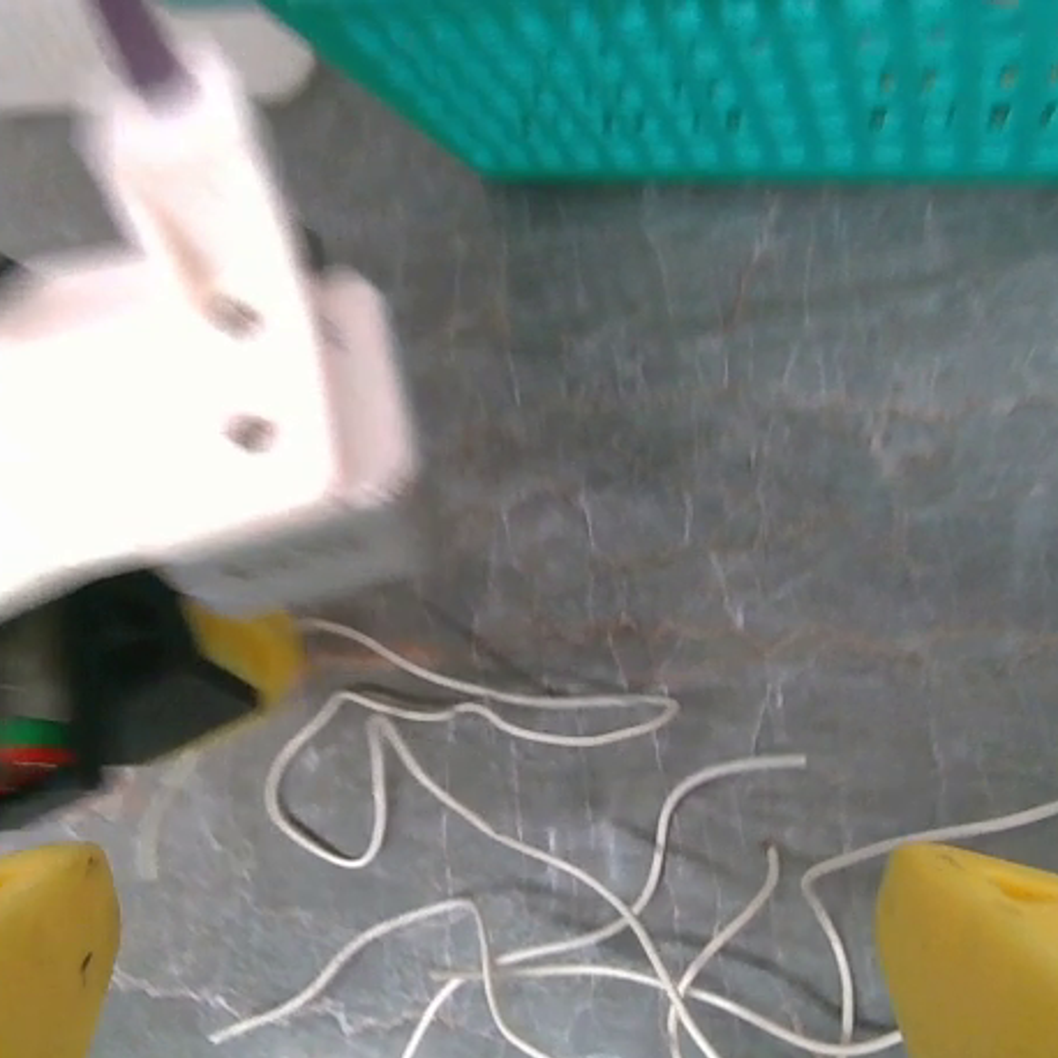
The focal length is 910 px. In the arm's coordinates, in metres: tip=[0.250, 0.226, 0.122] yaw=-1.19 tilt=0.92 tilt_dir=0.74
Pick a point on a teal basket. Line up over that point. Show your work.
Teal basket: at (587, 91)
Where the gripper would land: (714, 898)
Offset right in the picture: about -0.001 m
Offset up in the picture: about 0.165 m
Picture right, in the arm's axes = (cos(yaw), sin(yaw)) = (cos(-1.19), sin(-1.19)) = (0.372, -0.928)
Picture up, in the arm's axes = (-sin(yaw), cos(yaw)) = (0.928, 0.372)
Move = offset right * picture right + offset up * picture up = -0.001 * (0.372, -0.928) + 0.165 * (0.928, 0.372) = (0.153, 0.062) m
Goal = tip + move = (0.250, 0.226) + (0.153, 0.062) = (0.403, 0.288) m
Distance to move = sqrt(0.153^2 + 0.062^2) = 0.165 m
Lined up to begin with (within 0.02 m)? 0.165 >= 0.02, so no
